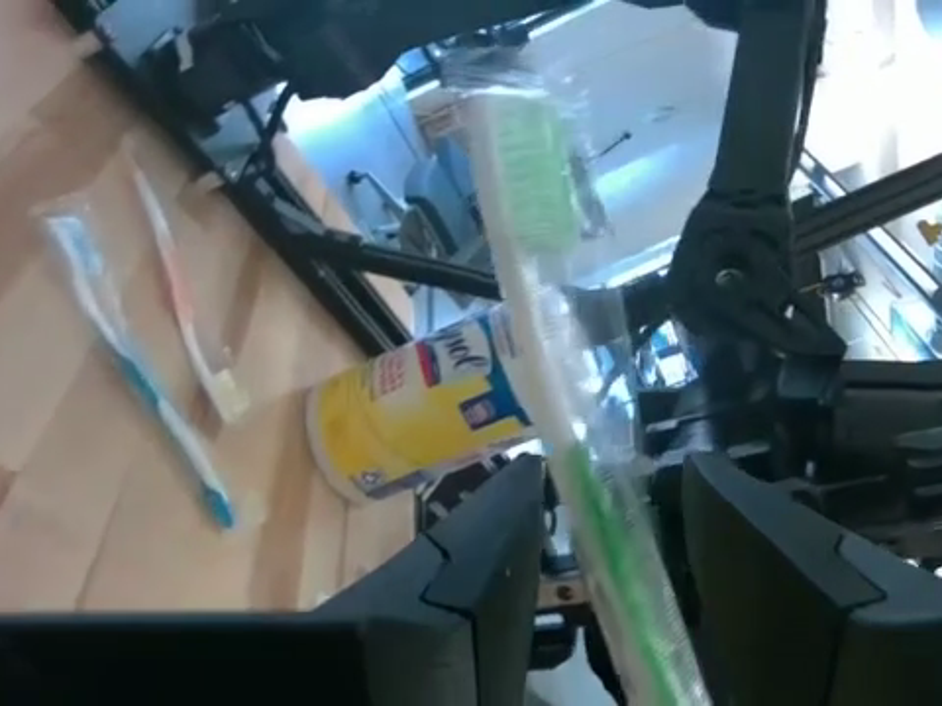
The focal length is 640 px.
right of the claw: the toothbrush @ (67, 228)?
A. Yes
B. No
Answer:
B. No
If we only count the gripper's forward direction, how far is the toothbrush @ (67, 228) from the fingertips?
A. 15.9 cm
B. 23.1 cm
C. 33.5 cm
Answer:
B. 23.1 cm
